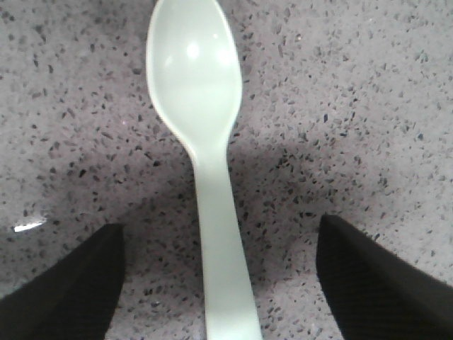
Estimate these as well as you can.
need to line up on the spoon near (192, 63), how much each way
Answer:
8 millimeters to the left, 59 millimeters up.
